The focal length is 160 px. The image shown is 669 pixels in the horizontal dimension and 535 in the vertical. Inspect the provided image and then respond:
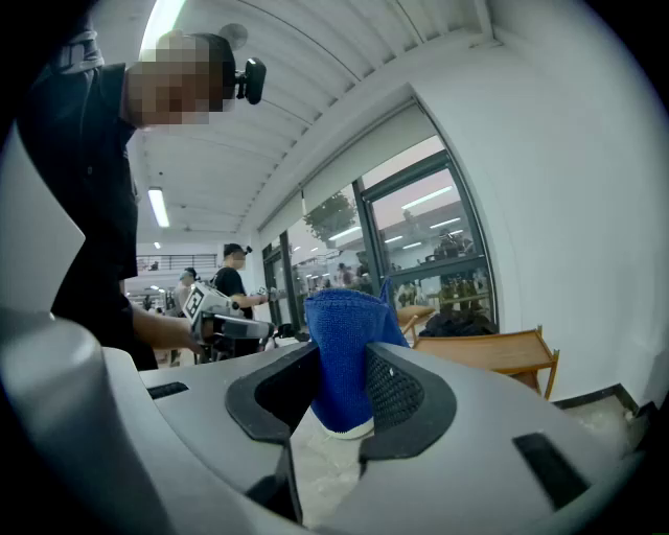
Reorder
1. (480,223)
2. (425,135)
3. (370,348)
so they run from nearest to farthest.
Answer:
(370,348) → (480,223) → (425,135)

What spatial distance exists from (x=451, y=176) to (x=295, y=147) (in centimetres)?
179.6

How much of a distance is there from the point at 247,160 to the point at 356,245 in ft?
6.19

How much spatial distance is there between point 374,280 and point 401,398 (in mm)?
1352

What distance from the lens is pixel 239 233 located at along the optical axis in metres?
3.37

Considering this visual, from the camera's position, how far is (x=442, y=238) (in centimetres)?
106.7

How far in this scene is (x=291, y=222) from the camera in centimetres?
224.6

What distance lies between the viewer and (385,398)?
7.3 centimetres

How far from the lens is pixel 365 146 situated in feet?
4.39

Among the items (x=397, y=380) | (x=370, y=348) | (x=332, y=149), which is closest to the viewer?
(x=397, y=380)

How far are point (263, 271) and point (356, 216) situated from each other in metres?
2.37

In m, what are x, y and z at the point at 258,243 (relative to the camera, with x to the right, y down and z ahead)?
(-1.763, -0.470, 3.083)

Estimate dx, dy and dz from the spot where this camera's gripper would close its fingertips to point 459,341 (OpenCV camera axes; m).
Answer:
(0.614, 0.336, 0.554)

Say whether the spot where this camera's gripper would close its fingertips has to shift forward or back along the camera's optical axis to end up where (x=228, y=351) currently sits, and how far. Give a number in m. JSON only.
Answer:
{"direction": "forward", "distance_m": 0.151}

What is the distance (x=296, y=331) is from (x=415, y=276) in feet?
6.34

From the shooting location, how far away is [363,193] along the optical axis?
1448mm

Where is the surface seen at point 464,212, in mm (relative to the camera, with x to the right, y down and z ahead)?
(890, -390, 945)

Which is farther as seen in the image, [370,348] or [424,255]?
[424,255]

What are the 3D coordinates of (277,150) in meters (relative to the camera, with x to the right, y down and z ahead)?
(-0.850, -1.517, 1.715)

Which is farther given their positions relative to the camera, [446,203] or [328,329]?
[446,203]

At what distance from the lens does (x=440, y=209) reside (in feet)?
3.48

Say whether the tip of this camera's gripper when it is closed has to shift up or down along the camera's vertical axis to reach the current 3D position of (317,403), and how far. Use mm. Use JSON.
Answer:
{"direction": "down", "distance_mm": 43}

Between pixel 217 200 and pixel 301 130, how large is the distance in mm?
1903

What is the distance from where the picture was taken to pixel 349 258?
5.613 ft

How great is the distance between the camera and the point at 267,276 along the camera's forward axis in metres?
3.04

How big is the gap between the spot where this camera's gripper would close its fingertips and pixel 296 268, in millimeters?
2412

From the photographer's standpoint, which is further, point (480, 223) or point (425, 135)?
point (425, 135)
